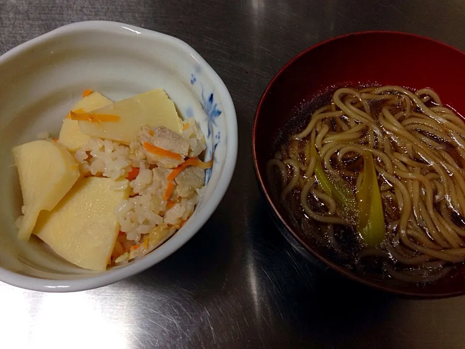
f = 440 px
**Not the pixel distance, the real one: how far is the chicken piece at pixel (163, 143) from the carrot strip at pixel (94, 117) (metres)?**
Around 0.036 m, point to point.

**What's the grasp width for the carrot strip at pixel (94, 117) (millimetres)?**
4 mm

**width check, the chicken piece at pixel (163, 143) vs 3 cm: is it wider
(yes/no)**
no

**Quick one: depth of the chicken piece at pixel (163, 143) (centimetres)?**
Around 19.4 cm.

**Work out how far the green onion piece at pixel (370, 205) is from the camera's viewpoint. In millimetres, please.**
Approximately 209 mm.

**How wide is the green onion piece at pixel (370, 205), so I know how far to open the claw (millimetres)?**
Somewhere near 11 mm.

